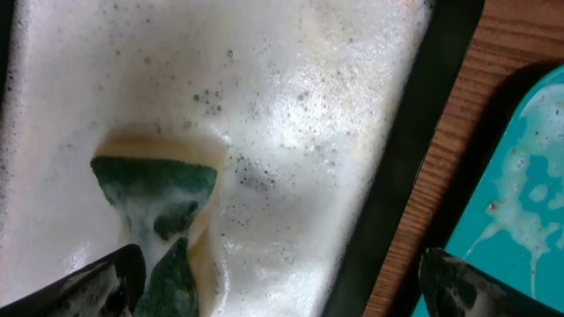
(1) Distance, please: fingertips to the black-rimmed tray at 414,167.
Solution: 76 millimeters
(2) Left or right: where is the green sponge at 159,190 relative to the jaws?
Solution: left
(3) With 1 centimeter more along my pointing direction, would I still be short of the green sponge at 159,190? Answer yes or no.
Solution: yes
